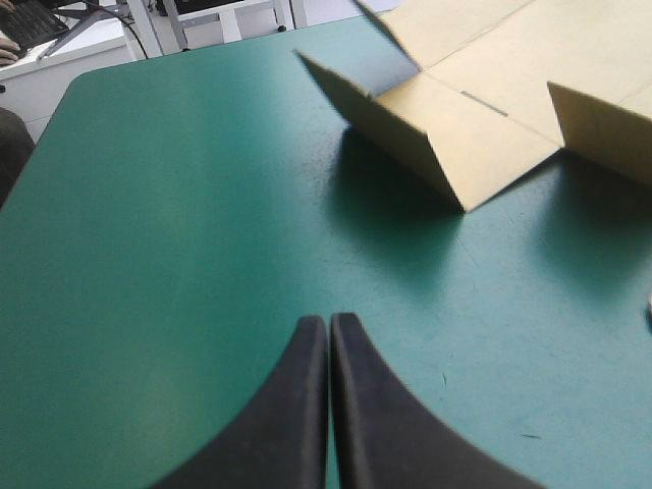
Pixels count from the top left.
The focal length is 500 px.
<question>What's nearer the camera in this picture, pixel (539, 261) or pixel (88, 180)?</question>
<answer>Pixel (539, 261).</answer>
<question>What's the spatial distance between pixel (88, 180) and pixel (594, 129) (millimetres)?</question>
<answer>454 millimetres.</answer>
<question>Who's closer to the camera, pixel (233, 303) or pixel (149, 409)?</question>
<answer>Pixel (149, 409).</answer>
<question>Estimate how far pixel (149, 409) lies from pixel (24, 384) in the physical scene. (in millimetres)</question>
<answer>93 millimetres.</answer>
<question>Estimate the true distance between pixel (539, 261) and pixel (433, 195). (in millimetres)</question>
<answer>101 millimetres.</answer>
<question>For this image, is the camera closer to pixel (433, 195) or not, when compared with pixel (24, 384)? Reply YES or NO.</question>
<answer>NO.</answer>
